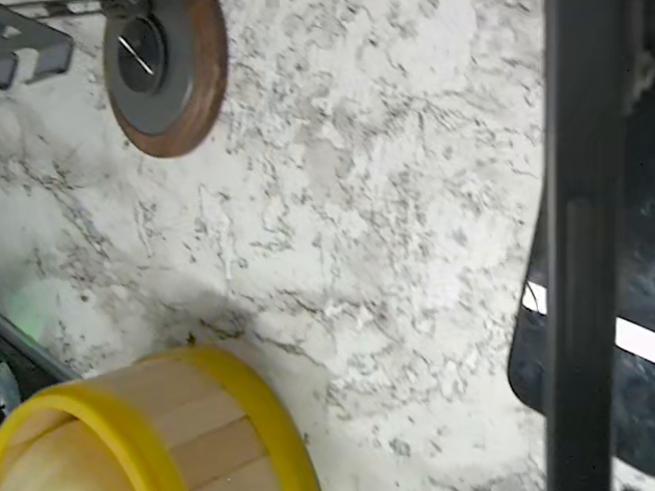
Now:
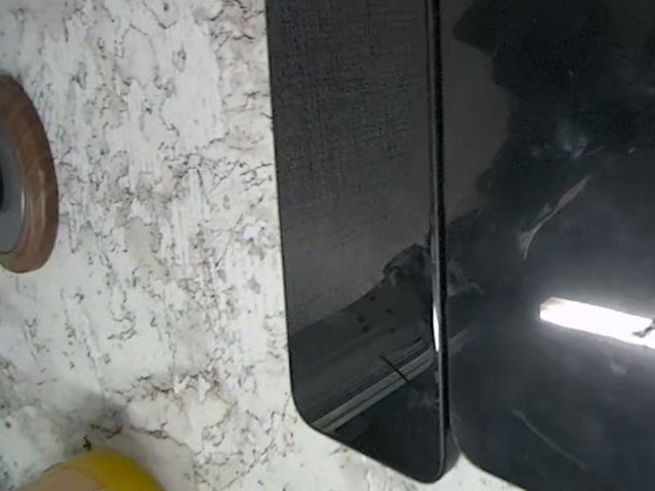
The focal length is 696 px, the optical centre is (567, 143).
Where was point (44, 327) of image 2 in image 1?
[165, 215]
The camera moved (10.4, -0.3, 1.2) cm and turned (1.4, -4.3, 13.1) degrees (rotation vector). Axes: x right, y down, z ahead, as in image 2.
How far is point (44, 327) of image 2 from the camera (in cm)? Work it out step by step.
Match in image 1: (165, 215)
Lens distortion: small, but non-square pixels can throw off triangulation
Depth ≈ 35.8 cm
